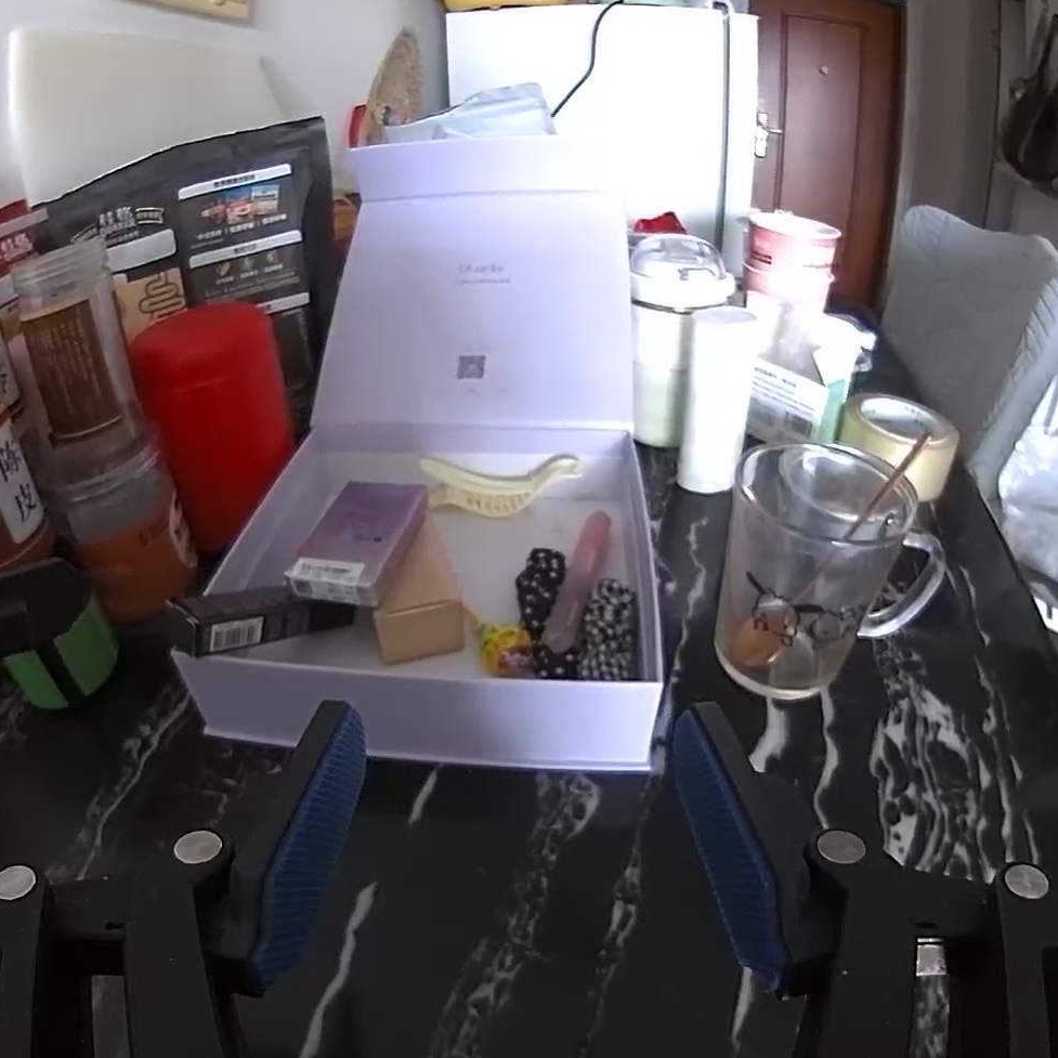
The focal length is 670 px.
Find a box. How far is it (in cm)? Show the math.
Location: (416, 622)
Opposite edges: (384, 598), (455, 582)
Size in pixels = √((455 − 384)² + (598 − 582)²) = 73 px
Actual size ≈ 3.7 cm
Distance from the camera = focal length × actual size / size in pixels = 670 × 3.7 / 73 = 34.0 cm
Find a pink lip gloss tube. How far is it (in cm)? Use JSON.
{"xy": [585, 567], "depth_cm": 37.3}
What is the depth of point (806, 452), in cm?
31.0
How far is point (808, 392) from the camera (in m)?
0.483
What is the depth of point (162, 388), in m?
0.352
